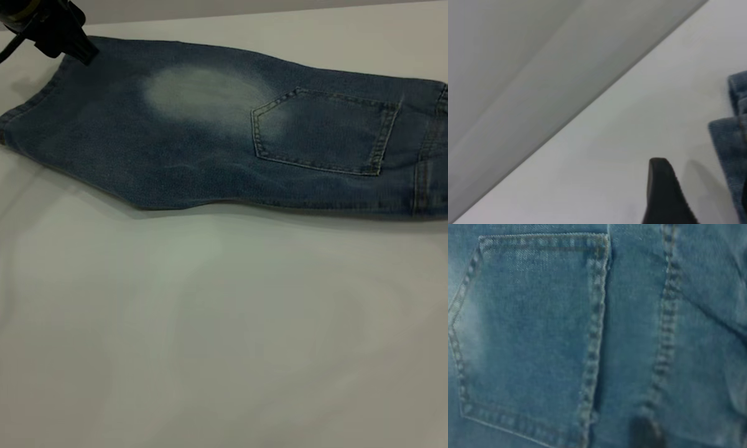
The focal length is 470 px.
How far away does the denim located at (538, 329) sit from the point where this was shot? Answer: Estimated at 0.278m.
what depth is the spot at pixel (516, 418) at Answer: Maybe 0.291m.
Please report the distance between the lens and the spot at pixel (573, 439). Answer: Looks like 0.261m.
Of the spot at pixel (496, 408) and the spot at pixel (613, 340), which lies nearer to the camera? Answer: It's the spot at pixel (613, 340).
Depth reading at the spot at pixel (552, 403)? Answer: About 0.272m.
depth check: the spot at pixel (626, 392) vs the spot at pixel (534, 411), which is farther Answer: The spot at pixel (534, 411) is the farther one.
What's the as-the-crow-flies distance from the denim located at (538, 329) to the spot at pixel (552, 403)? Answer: They're about 0.045m apart.
